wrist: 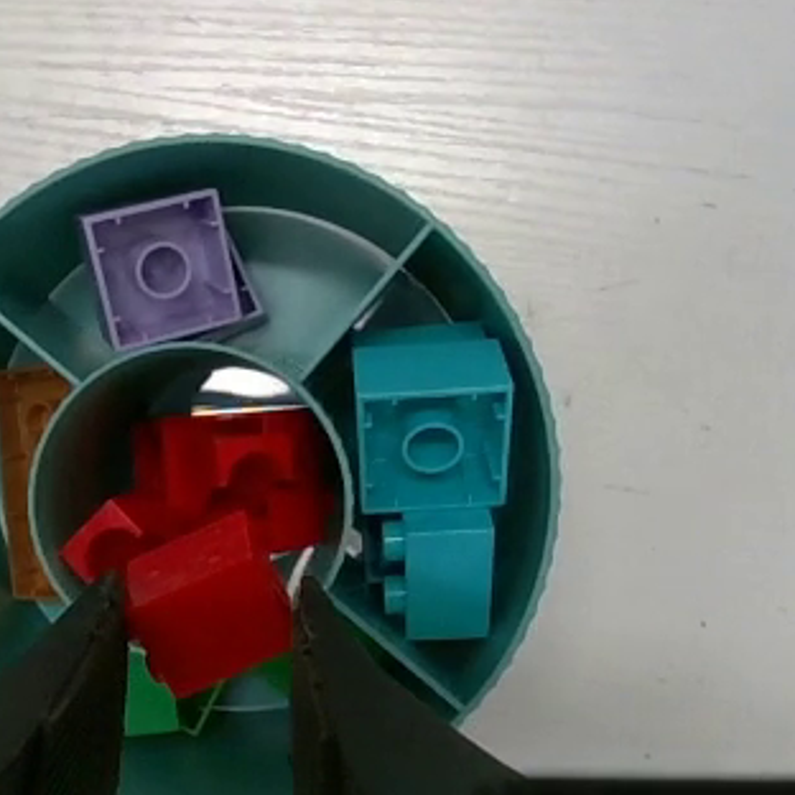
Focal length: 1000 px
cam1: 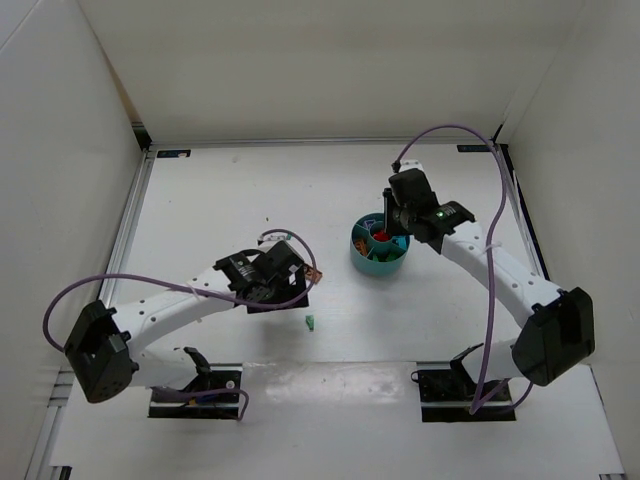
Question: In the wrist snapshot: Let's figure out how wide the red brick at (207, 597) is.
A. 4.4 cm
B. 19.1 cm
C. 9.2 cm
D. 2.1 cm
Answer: D

